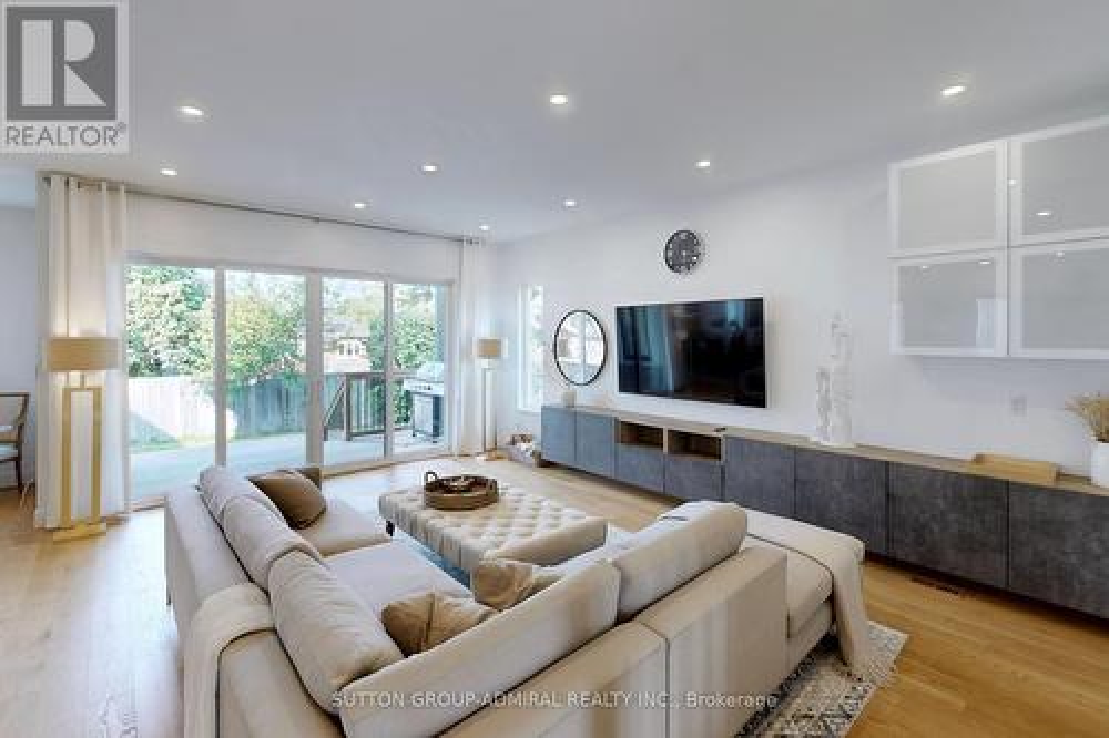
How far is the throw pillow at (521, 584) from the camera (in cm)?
159.0
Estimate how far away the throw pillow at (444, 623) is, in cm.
136.8
